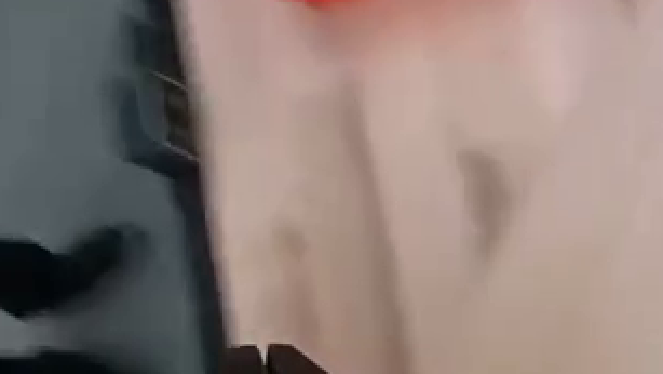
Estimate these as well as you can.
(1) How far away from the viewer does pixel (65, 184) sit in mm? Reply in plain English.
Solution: 1377 mm.
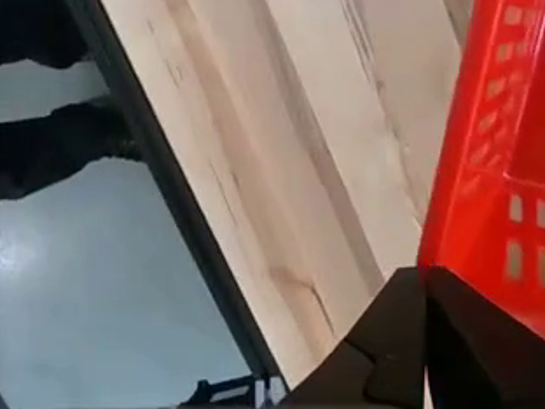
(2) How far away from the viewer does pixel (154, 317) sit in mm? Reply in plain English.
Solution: 1517 mm.
